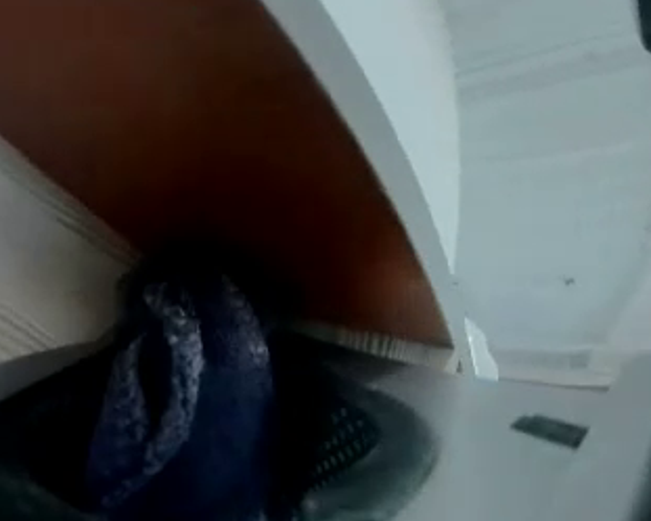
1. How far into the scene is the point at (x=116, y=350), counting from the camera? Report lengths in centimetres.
8.8 cm
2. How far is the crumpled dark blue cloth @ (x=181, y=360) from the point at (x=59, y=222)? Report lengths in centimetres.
8.9 cm
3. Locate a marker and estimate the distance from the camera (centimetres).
No marker in this image
